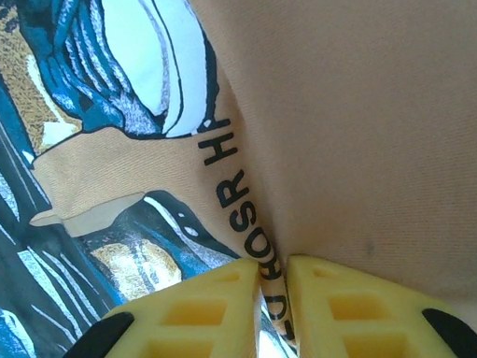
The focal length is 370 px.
**Question:** With fingertips that can travel 2.8 cm in a straight line, would the gripper fail to reach the tan cloth at 391,44?
[A] Yes [B] No
**Answer:** A

**Question:** Is the tan-orange cloth t-shirt at 342,82 right or left of the gripper's fingertips from this viewpoint?
[A] left [B] right
**Answer:** B

